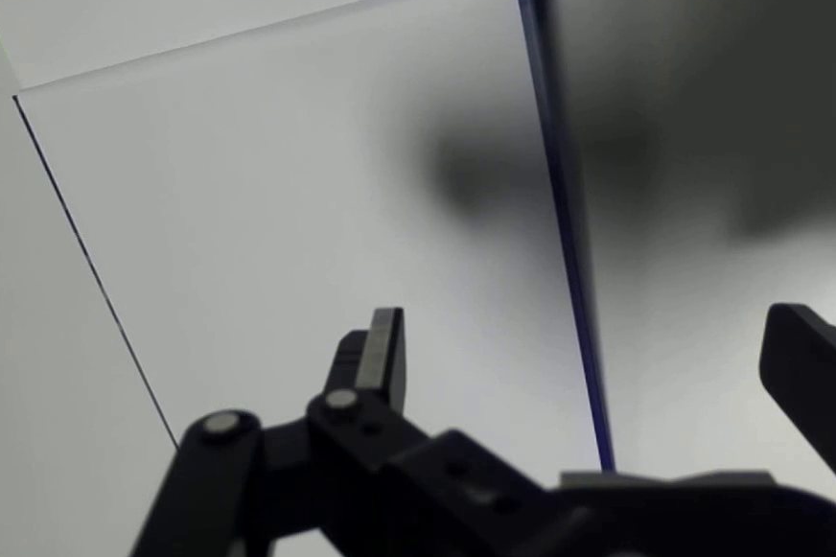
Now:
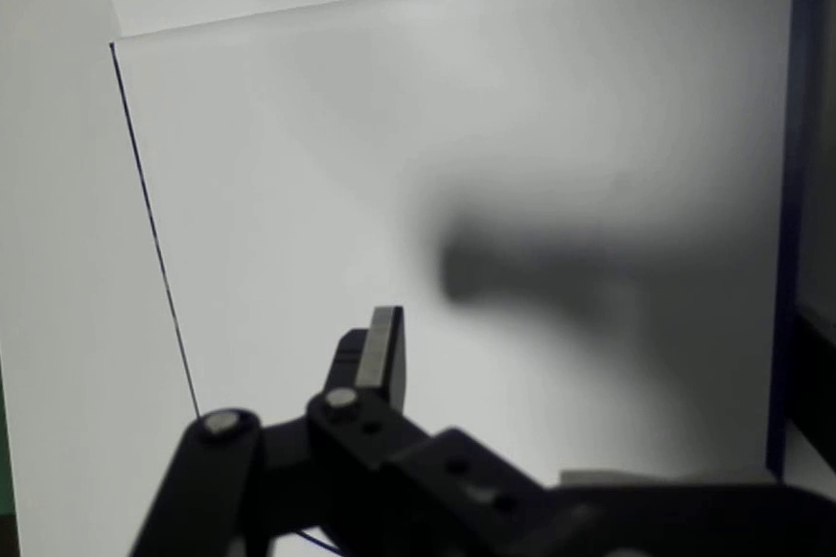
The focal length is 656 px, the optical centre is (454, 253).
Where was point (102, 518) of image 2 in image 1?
[78, 522]
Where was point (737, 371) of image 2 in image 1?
[553, 271]
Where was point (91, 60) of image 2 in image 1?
out of view
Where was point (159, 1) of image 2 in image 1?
[55, 54]
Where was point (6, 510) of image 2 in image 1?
out of view
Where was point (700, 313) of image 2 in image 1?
[523, 236]
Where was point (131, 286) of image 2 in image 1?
[70, 306]
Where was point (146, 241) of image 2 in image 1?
[77, 264]
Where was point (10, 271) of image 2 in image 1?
out of view
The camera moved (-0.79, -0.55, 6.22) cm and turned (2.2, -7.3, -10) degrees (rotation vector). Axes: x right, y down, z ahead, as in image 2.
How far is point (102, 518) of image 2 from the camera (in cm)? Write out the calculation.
In image 1: (78, 522)
Lens distortion: small
Corrected for the turn = (78, 522) rotated by (-2.2, 7.3, 10) degrees = (137, 474)
Shift in y = 474 - 518 = -44 px
Pixels from centre = 474 - 253 = 221 px
Depth = (focal length · move down - pixels from centre · move ahead) / shift = (656 · (-0.55) - 221 · 6.22) / (-44) = (-360.8 - 1374.62) / (-44) = -1735.42 / (-44) = 39.4 cm
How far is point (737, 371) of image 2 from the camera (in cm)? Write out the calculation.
In image 1: (553, 271)
Lens distortion: small
Corrected for the turn = (553, 271) rotated by (-2.2, 7.3, 10) degrees = (633, 322)
Shift in x = 633 - 737 = -104 px
Pixels from centre = 633 - 454 = 179 px
Depth = (focal length · move right - pixels from centre · move ahead) / shift = (656 · (-0.79) - 179 · 6.22) / (-104) = (-518.24 - 1113.38) / (-104) = -1631.62 / (-104) = 15.7 cm
